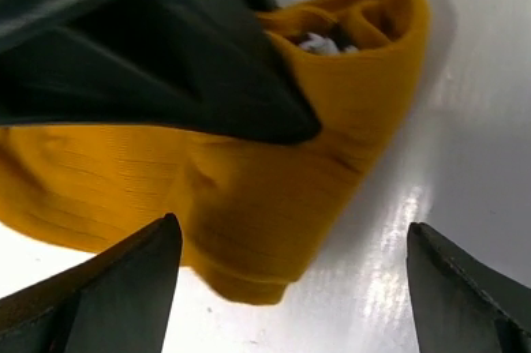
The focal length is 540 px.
Q1. From the wrist camera view, how far is the plain mustard-orange sock from the fingertips?
A1. Around 13 mm, I'd say.

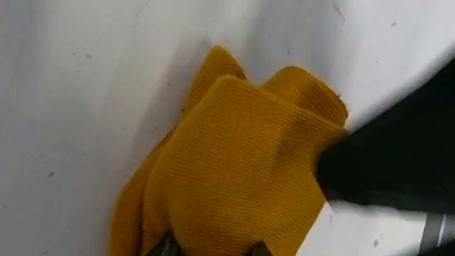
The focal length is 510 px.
Q2. From the wrist camera view, how far is the mustard sock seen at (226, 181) from the fingertips?
A2. Around 26 mm, I'd say.

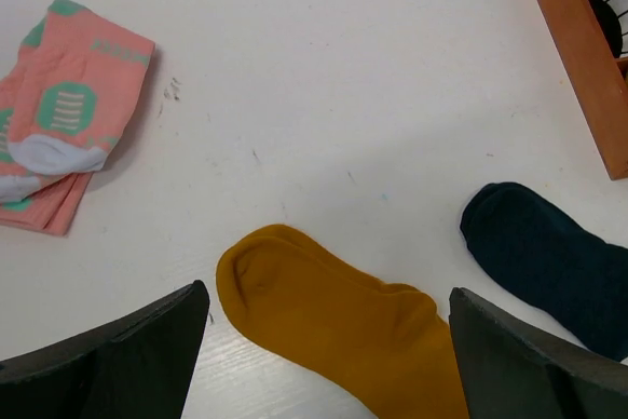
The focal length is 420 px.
Q3. From the wrist camera view, how far is the mustard sock seen at (370, 334) from the fingertips?
A3. Around 192 mm, I'd say.

